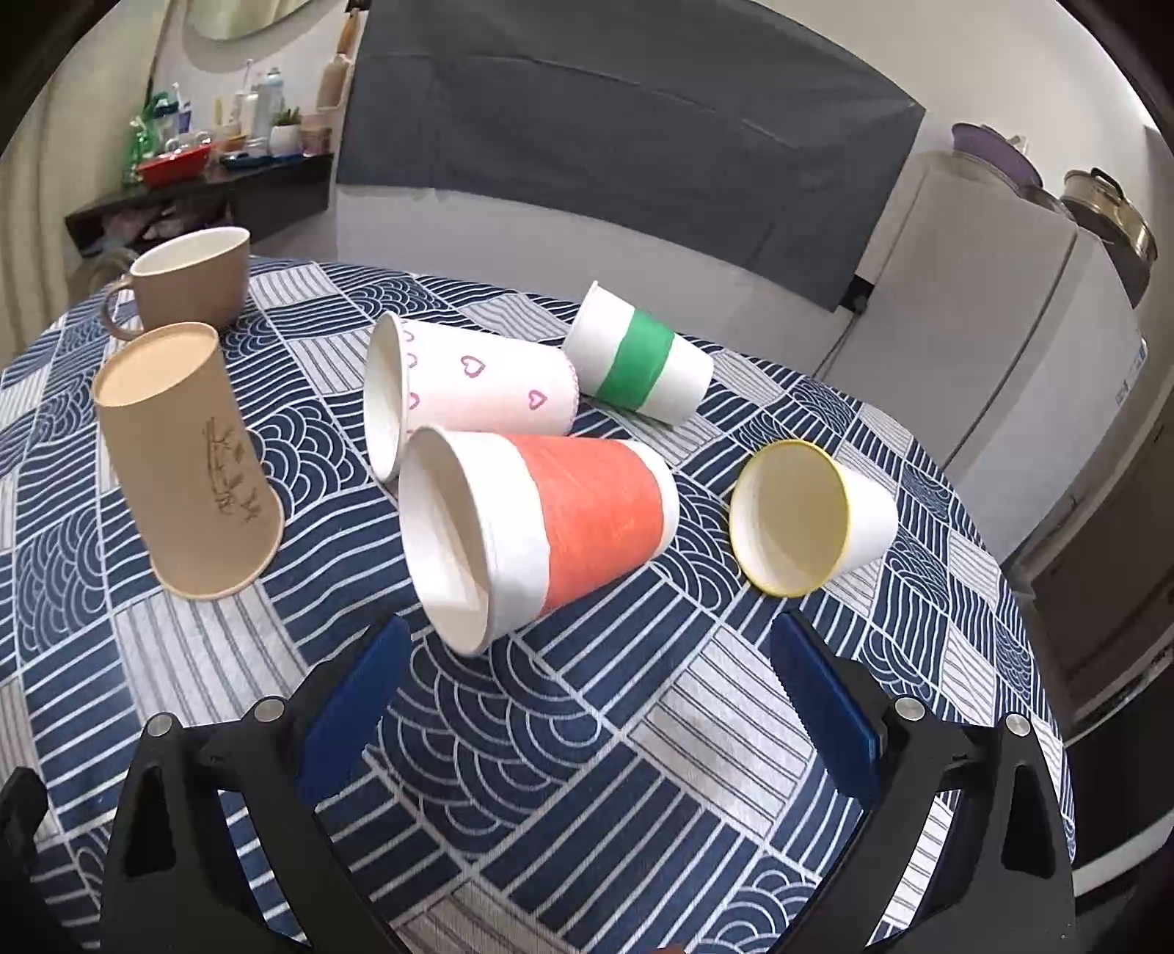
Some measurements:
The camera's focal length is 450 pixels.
> Relative to the tan cup near (205, 511), is the orange-and-white paper cup near (515, 525) on the left or the right in the image?
A: left B: right
B
> With respect to the camera, is the tan cup near (205, 511) moved farther or closer when it's brought to the heart-print cup near (458, 379)?
A: closer B: farther
B
> Left or right: which way does the heart-print cup near (458, 379) travel to reach the yellow-rimmed cup near (808, 518) in this shot?
A: right B: left
A
> Is the orange-and-white paper cup near (515, 525) too wide to grasp if the fingers open to 0.12 m?
A: Yes B: No
B
> Choose down or up: on screen, which way is the orange-and-white paper cup near (515, 525) from the heart-print cup near (458, 379)?
A: up B: down
B
> The tan cup near (205, 511) is where the yellow-rimmed cup near (808, 518) needs to go. Does it have to move closer to the camera or farther from the camera?
A: farther B: closer
B
